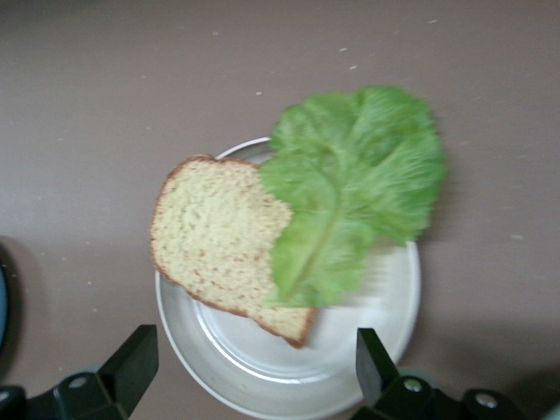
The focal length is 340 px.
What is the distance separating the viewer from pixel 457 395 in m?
0.212

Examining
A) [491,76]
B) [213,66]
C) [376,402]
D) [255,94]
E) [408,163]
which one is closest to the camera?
[376,402]

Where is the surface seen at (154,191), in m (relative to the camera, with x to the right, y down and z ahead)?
(-0.122, -0.019, 0.323)

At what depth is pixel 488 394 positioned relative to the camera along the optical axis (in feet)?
0.314

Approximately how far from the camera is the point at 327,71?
0.278 m

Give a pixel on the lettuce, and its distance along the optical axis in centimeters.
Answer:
(350, 188), 21.9 centimeters

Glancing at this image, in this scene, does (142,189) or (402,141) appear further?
(142,189)

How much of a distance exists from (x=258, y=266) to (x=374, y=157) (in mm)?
107

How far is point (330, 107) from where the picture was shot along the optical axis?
24.1 cm

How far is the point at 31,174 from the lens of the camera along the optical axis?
39.4 centimetres

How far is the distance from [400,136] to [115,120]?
292mm

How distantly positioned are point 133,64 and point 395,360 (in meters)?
0.371

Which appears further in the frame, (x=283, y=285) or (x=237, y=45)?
(x=237, y=45)

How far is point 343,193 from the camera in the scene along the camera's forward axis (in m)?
0.220

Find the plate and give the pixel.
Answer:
(385, 337)

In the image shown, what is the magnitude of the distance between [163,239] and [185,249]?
0.069 feet

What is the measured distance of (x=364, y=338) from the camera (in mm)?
134

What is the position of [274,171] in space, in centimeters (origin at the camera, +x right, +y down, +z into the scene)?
(-0.5, -2.6, 22.0)

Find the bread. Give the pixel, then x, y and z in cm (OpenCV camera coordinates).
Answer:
[213,241], at (-5.0, 2.2, 24.8)

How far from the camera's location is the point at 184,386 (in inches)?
11.09
